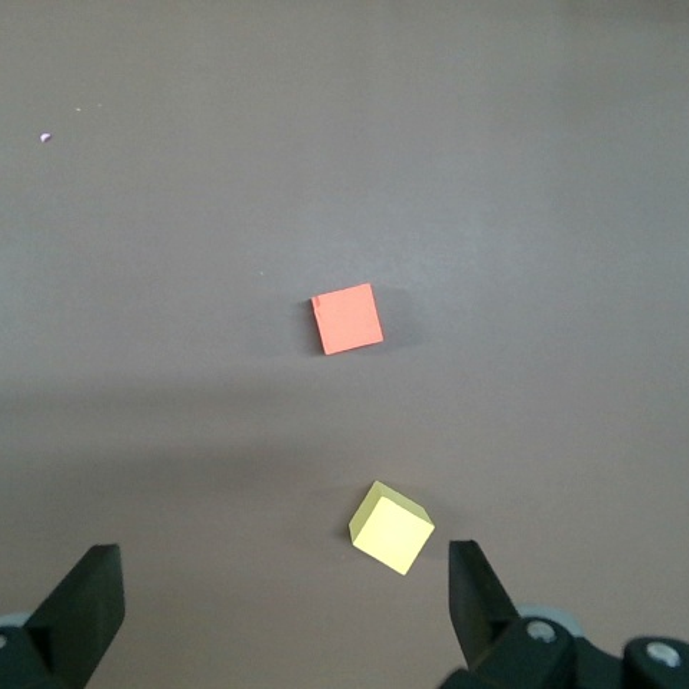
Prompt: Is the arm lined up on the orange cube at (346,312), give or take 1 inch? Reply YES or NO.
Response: NO

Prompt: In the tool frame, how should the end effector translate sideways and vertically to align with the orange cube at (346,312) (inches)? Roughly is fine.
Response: 1 to the right and 2 up

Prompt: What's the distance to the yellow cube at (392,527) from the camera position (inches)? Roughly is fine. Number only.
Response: 22

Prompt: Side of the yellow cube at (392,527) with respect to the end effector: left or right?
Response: right

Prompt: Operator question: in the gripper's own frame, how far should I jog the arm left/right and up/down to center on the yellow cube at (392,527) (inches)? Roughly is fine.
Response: 3 to the right and 7 down

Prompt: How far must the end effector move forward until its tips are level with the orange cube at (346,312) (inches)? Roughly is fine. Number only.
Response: 15

